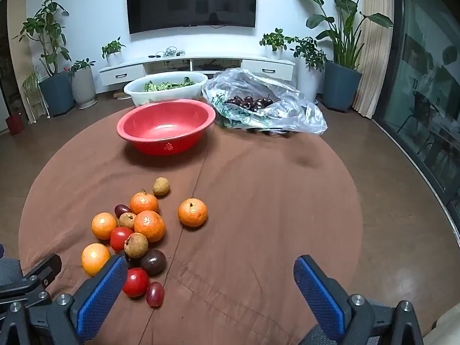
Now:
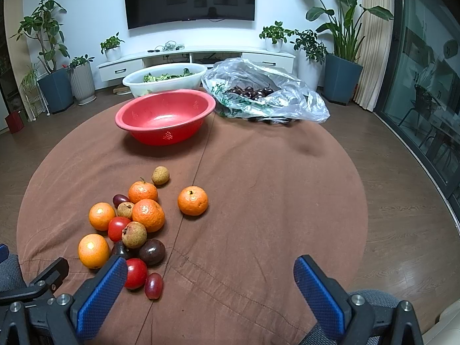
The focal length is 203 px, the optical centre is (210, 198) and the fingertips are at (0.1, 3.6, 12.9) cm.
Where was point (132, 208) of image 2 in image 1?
[134, 219]
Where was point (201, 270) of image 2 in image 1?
[200, 279]
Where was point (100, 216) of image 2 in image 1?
[103, 226]
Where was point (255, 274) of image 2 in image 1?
[251, 284]
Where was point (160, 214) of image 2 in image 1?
[161, 225]
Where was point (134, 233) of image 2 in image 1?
[136, 244]
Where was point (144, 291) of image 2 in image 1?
[146, 299]
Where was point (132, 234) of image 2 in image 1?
[134, 245]
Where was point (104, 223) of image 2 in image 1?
[106, 233]
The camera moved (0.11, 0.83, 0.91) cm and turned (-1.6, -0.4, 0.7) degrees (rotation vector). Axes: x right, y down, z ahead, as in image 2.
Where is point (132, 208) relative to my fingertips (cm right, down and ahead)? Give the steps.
Match in image 1: (134, 219)
Lens distortion: small
With the camera's turn undone = (134, 219) rotated by (1.6, 0.4, -0.7) degrees = (136, 214)
Disparity in y = 214 - 208 = 6 px, too small to triangulate
Depth ≈ 23.3 cm
Right of the camera ≈ -9.4 cm
Down from the camera ≈ 1.2 cm
From the fingertips = (right, down, depth) - fingertips = (-9.4, 1.2, 23.3) - (0.1, 3.6, 12.9) = (-9.5, -2.4, 10.4) cm
Between the fingers? no
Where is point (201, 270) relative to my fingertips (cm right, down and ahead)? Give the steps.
Match in image 1: (200, 279)
Lens distortion: small
With the camera's turn undone = (200, 279) rotated by (1.6, 0.4, -0.7) degrees = (202, 273)
Disparity in y = 273 - 270 = 3 px, too small to triangulate
Depth ≈ 20.3 cm
Right of the camera ≈ -0.9 cm
Down from the camera ≈ 7.5 cm
From the fingertips = (right, down, depth) - fingertips = (-0.9, 7.5, 20.3) - (0.1, 3.6, 12.9) = (-1.0, 3.9, 7.4) cm
Between the fingers? no
